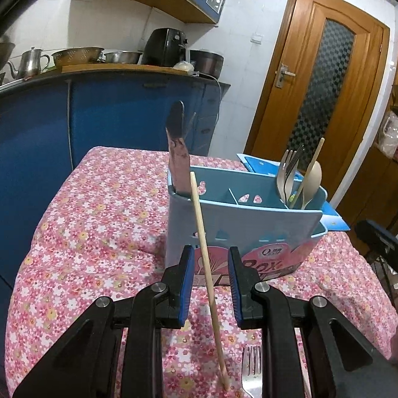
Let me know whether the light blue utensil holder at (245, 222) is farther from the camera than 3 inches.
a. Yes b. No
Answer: a
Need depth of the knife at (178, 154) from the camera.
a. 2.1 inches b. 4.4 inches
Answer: b
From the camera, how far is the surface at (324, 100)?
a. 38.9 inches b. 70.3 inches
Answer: a
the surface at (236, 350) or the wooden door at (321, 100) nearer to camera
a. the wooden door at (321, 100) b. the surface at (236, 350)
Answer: b
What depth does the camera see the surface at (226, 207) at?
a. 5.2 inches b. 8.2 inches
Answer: a
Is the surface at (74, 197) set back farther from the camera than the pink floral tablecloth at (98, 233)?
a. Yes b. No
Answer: a
